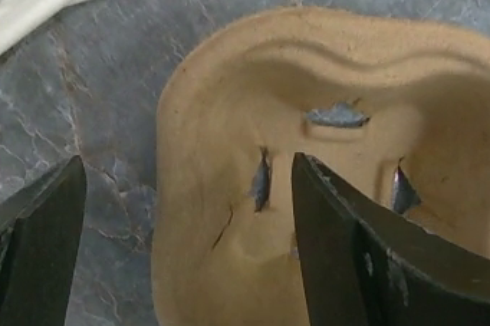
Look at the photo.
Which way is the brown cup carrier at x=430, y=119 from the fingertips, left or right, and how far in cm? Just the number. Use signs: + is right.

7.4

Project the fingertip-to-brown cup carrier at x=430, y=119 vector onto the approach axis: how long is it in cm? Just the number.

2.3

